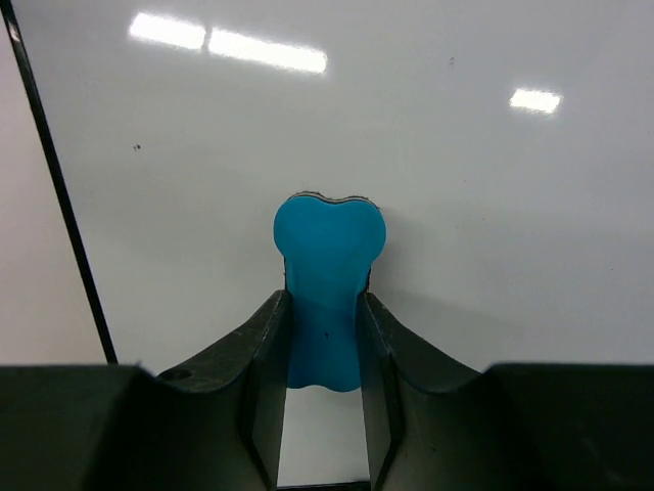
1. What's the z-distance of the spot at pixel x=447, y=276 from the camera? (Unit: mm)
187 mm
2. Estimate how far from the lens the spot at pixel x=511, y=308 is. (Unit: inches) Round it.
7 in
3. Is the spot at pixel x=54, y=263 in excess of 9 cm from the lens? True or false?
true
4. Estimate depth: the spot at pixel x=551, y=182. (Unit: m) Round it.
0.17 m
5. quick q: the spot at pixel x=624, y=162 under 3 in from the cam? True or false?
false
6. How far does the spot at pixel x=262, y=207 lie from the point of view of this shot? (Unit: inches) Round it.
8 in
